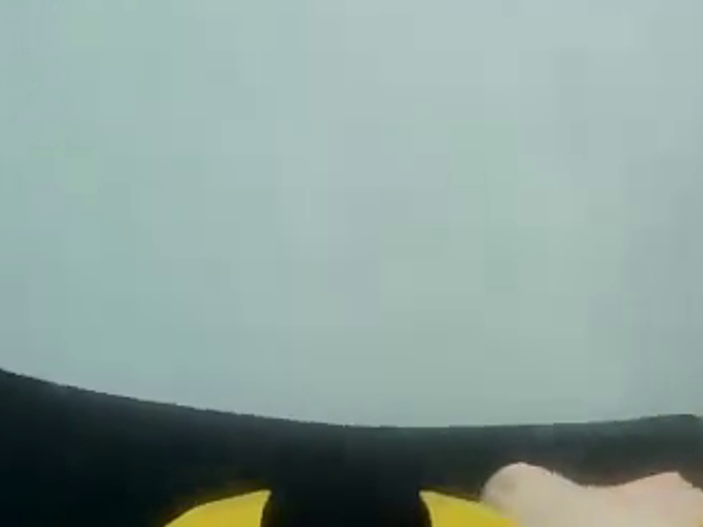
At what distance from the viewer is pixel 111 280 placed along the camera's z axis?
0.405 metres

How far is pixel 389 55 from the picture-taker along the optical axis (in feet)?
1.551

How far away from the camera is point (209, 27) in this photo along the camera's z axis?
1.398 ft

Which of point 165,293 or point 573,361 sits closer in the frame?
point 165,293

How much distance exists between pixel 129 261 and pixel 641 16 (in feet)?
2.711

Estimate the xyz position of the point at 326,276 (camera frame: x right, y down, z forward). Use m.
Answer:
(-0.025, 0.013, 0.456)

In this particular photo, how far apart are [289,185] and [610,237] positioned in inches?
16.51

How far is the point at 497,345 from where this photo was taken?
1.649 feet

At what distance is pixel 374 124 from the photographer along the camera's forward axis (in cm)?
46.8

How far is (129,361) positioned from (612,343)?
0.592 metres

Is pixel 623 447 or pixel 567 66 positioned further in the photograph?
pixel 567 66

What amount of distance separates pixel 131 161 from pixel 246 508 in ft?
1.323

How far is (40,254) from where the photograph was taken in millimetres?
386

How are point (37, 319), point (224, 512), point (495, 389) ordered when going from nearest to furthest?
point (224, 512), point (37, 319), point (495, 389)

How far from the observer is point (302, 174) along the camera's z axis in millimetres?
451

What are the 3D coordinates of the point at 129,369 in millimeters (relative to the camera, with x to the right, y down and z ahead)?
(-220, 102, 408)

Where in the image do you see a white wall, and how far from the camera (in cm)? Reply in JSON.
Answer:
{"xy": [367, 100], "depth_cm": 46.7}

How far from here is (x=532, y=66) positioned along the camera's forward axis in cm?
51.7
